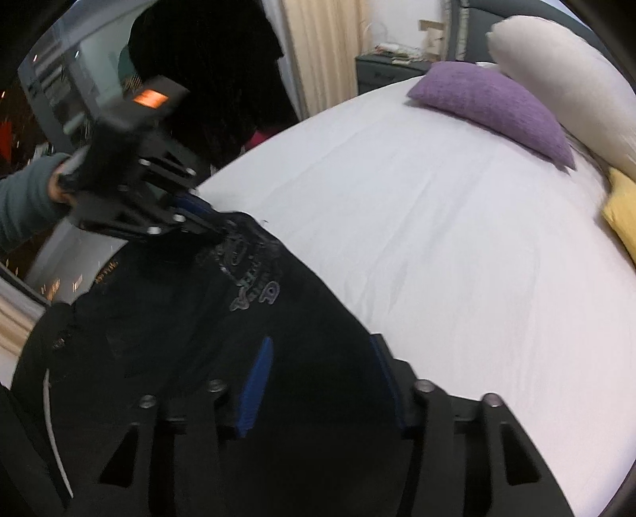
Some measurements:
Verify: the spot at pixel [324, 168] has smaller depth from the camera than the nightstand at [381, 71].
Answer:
Yes
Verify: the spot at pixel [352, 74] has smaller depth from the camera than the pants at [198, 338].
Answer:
No
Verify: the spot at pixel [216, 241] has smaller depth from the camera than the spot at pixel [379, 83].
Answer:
Yes
